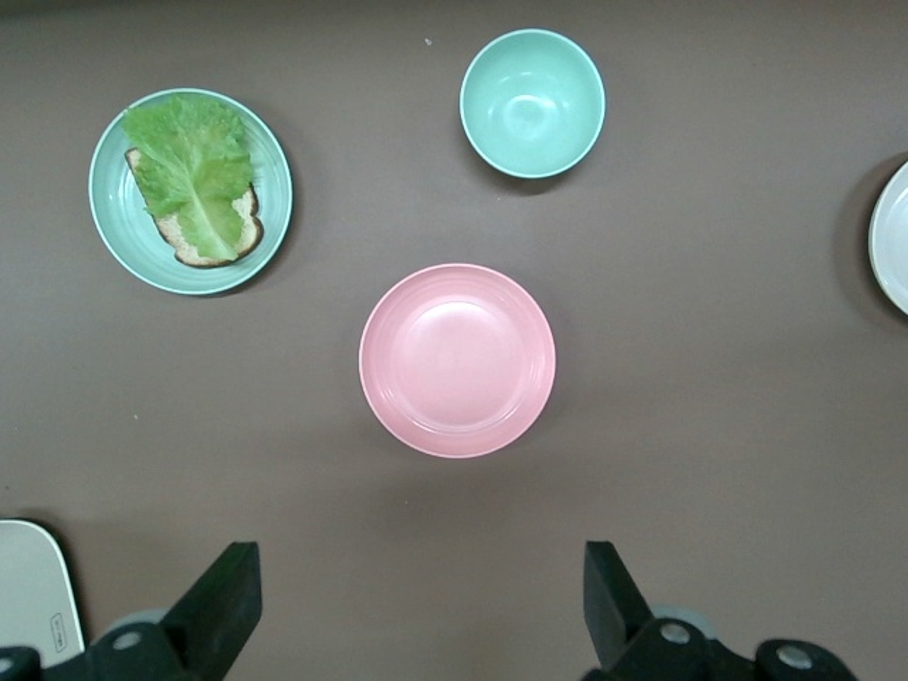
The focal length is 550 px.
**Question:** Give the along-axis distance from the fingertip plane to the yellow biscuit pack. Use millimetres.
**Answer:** yellow biscuit pack not visible

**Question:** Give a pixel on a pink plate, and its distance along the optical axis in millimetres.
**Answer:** (457, 361), 575mm

